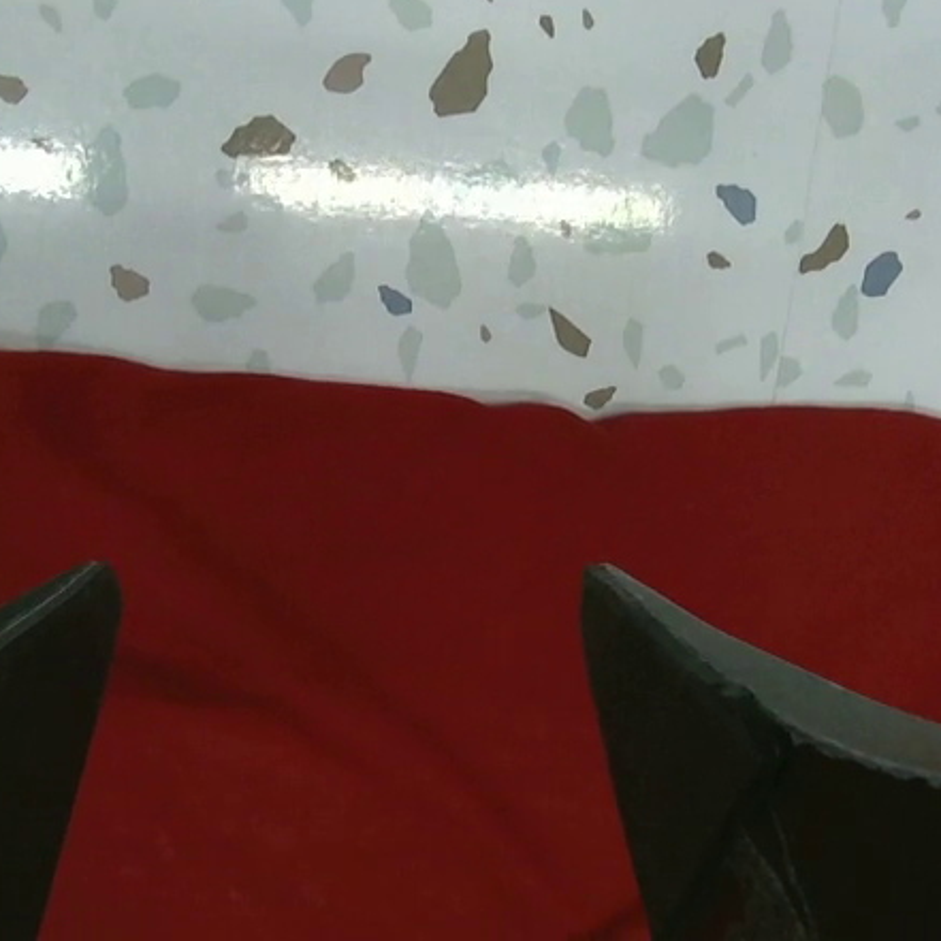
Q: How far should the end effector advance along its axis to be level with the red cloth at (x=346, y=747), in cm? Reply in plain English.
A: Counting only the direction the gripper points, the red cloth at (x=346, y=747) is ahead of the jaw tips by 2 cm.
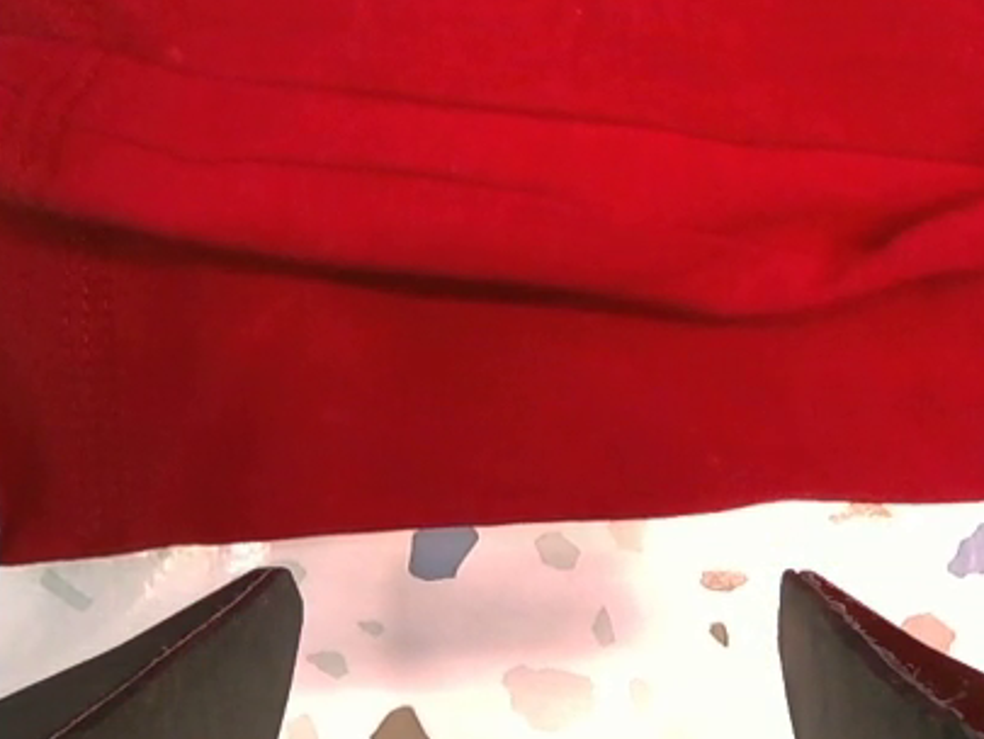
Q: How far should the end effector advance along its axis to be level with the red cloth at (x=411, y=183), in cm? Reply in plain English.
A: Counting only the direction the gripper points, the red cloth at (x=411, y=183) is ahead of the jaw tips by 7 cm.
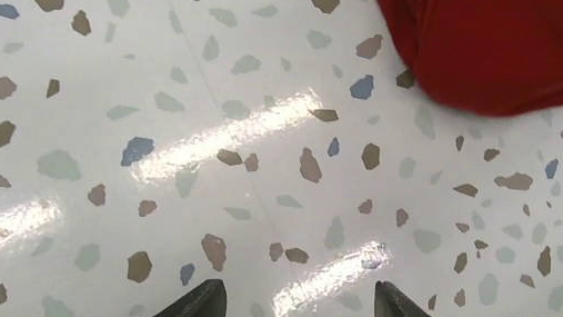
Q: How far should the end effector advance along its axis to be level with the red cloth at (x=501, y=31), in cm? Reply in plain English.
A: Counting only the direction the gripper points, the red cloth at (x=501, y=31) is ahead of the jaw tips by 14 cm.
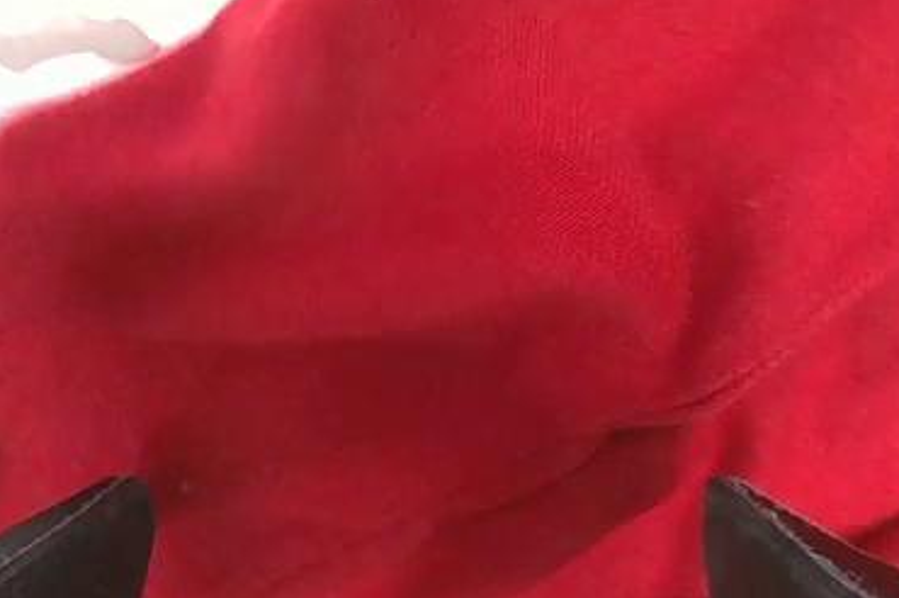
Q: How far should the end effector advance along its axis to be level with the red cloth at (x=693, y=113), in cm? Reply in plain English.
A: Counting only the direction the gripper points, the red cloth at (x=693, y=113) is ahead of the jaw tips by 3 cm.
